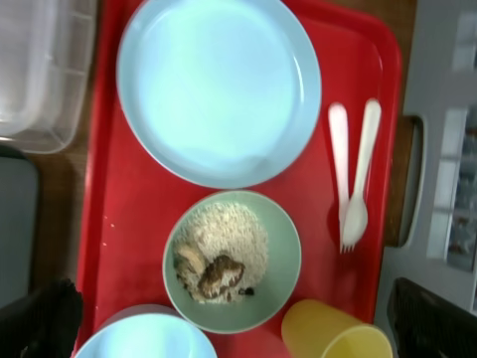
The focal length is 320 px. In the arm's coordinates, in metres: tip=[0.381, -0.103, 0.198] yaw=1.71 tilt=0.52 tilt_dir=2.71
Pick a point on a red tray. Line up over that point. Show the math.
Red tray: pixel (138, 198)
Going straight down, the gripper lands at: (167, 211)
Gap right in the picture: about -0.026 m
Gap up in the picture: about 0.012 m
Picture right, in the arm's axes = (cos(yaw), sin(yaw)) = (cos(1.71), sin(1.71)) = (-0.139, 0.990)
Picture up, in the arm's axes = (-sin(yaw), cos(yaw)) = (-0.990, -0.139)
Move = gap right * picture right + gap up * picture up = -0.026 * (-0.139, 0.990) + 0.012 * (-0.990, -0.139) = (-0.008, -0.027) m
Target = tip + move = (0.381, -0.103) + (-0.008, -0.027) = (0.373, -0.130) m
Distance to move = sqrt((-0.008)^2 + (-0.027)^2) = 0.028 m
Already lined up (within 0.02 m)? 0.028 >= 0.02, so no
